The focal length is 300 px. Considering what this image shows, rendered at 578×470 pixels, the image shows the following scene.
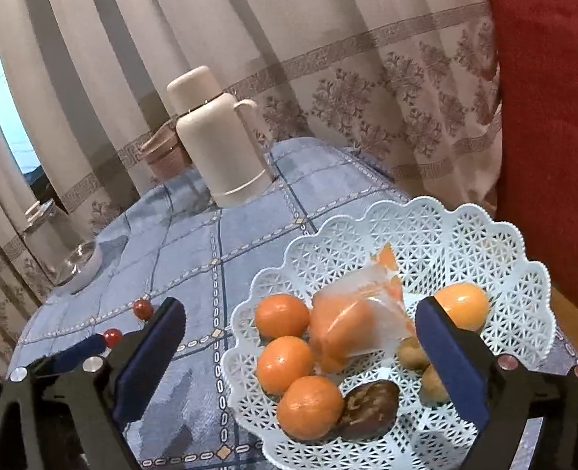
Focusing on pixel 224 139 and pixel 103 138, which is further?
pixel 103 138

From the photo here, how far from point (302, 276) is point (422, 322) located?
160 millimetres

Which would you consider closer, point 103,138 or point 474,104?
point 103,138

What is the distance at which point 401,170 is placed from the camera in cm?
82.5

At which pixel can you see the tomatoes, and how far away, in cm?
(143, 310), 35.4 cm

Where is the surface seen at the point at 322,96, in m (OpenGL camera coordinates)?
(0.076, 0.322, -0.644)

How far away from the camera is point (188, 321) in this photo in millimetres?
324

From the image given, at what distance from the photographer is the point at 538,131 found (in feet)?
2.10

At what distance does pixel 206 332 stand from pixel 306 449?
185mm

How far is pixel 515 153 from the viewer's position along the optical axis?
77.9 centimetres

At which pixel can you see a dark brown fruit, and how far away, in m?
[369,407], 0.144 m

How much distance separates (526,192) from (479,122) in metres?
0.30

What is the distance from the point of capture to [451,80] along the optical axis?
2.254 ft

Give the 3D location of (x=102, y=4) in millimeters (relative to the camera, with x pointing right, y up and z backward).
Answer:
(-478, 567, -475)

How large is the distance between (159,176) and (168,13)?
0.39m

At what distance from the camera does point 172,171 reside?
512 mm

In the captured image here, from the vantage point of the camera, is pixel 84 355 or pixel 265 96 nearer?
pixel 84 355

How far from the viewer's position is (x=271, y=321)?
0.668 feet

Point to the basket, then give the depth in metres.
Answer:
[457, 235], 0.210 metres

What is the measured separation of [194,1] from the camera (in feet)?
1.66
